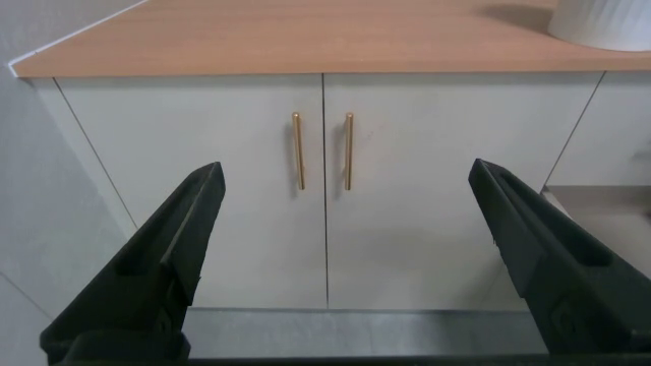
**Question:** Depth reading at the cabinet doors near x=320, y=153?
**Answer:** approx. 550 millimeters

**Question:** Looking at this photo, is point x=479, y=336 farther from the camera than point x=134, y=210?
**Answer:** yep

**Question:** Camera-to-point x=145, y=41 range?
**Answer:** approx. 540 millimeters

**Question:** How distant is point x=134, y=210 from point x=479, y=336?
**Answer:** approx. 945 millimeters

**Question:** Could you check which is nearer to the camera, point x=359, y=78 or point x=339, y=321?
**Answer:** point x=359, y=78

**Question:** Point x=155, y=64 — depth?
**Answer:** approx. 450 millimeters

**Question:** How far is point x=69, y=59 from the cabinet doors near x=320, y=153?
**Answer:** approx. 394 millimeters

